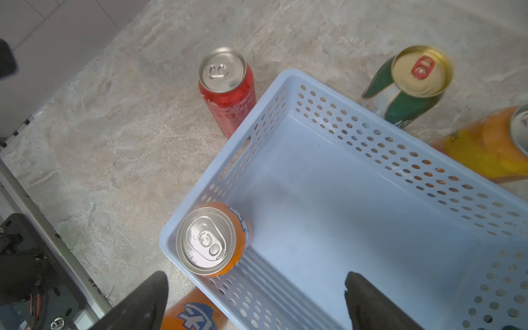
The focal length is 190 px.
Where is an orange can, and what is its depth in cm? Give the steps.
Location: (215, 230)
Edges: (183, 220), (240, 258)
Size in the image = √((240 - 183)² + (258 - 220)²) = 69 px
Physical size ≈ 6.2 cm
Distance from the camera = focal length · physical size / size in the image = 190 · 6.2 / 69 = 17.1 cm
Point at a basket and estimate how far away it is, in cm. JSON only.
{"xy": [351, 197], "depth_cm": 27.2}
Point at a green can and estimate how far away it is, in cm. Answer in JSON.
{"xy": [409, 83], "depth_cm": 18.3}
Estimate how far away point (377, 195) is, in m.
0.27
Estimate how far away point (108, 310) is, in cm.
27.5
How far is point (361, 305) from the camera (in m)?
0.08
